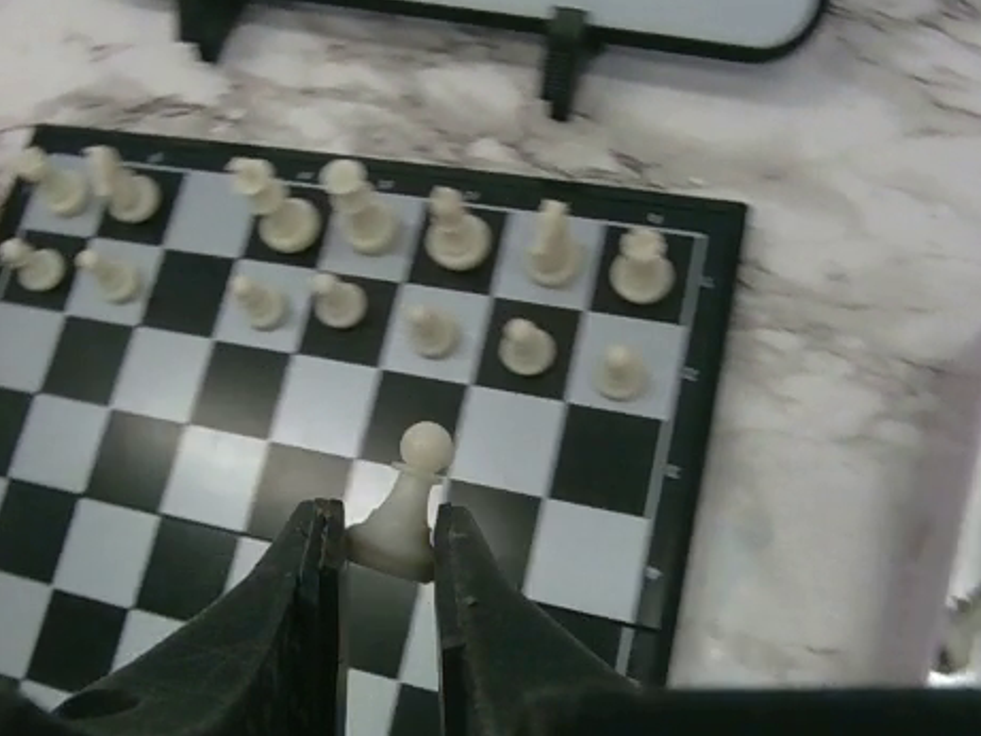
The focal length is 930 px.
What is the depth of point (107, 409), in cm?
33.0
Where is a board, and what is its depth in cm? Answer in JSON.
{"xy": [137, 432], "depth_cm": 32.5}
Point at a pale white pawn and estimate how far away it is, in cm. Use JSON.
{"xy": [60, 188], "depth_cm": 35.3}
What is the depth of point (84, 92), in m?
0.395
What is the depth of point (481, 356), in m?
0.306
